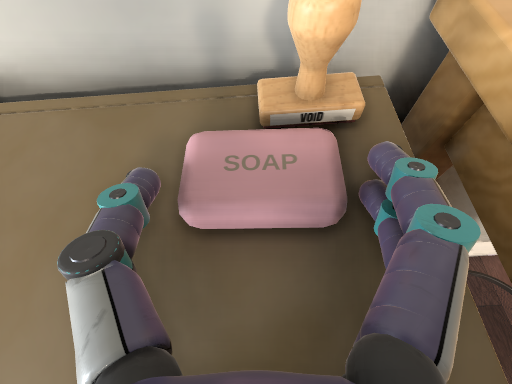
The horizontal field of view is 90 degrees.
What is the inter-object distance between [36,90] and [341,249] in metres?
0.278

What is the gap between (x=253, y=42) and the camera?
0.193 meters

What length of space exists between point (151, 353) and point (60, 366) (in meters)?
0.089

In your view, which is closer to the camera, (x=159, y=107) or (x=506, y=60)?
(x=506, y=60)

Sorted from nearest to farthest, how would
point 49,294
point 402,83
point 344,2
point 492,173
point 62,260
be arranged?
point 62,260
point 344,2
point 49,294
point 492,173
point 402,83

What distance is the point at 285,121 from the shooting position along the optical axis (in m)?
0.154

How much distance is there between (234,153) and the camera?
0.122 m

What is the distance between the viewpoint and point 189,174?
0.119m

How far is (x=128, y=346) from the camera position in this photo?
0.176ft

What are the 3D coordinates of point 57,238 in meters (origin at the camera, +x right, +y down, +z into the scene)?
(-0.105, 0.025, 0.134)

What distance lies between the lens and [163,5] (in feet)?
0.552

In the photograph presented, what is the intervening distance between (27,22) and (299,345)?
0.259 meters

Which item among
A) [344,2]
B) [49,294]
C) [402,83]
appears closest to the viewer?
[344,2]

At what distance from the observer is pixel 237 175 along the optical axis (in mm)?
116

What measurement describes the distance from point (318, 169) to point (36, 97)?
262mm

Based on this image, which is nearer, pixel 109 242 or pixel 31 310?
pixel 109 242

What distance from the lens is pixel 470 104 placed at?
17.5cm

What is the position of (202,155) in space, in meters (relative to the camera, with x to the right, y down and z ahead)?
(-0.026, -0.018, 0.123)

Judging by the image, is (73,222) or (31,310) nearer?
(31,310)

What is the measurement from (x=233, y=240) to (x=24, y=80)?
232mm

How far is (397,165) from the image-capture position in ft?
0.298

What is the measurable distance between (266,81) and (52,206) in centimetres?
14.4

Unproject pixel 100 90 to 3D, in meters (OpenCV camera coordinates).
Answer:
(-0.137, -0.090, 0.224)
